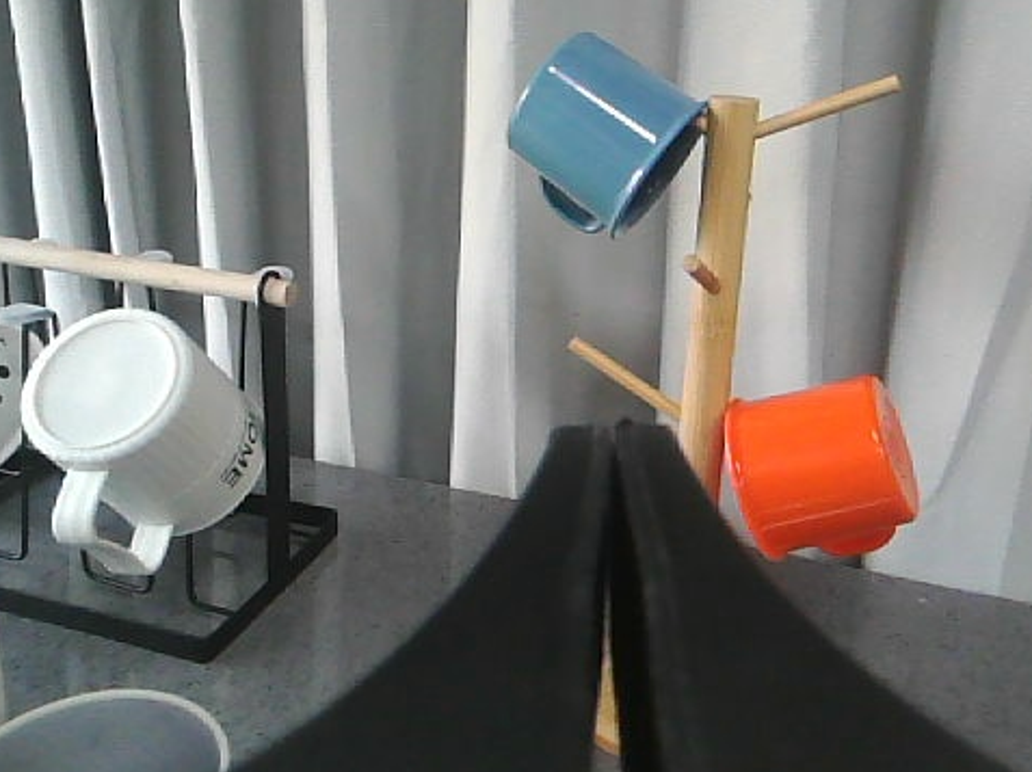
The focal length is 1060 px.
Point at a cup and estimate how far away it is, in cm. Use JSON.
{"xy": [154, 437], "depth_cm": 47.3}
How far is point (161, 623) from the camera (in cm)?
54.7
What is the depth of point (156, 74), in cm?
71.8
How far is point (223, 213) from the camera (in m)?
0.705
